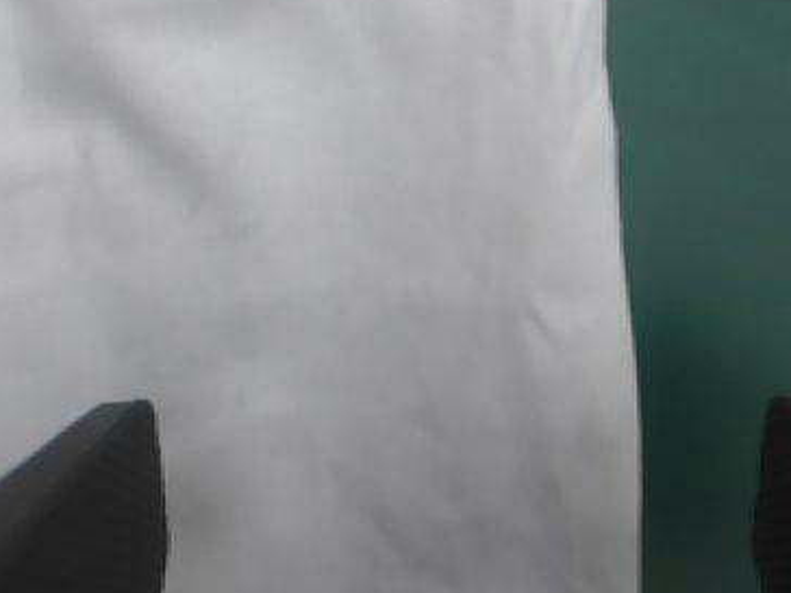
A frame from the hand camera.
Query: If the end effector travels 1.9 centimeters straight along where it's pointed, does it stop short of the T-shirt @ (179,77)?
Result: Yes.
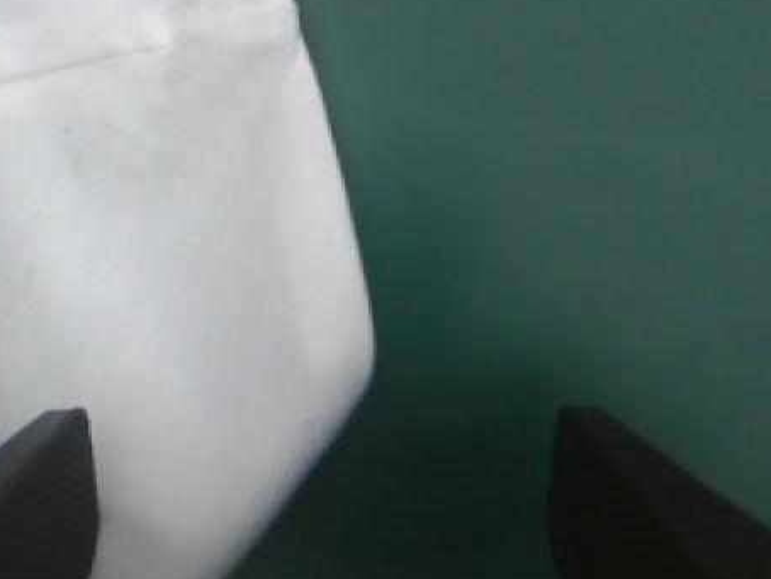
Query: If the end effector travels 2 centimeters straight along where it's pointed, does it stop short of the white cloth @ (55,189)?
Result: Yes.
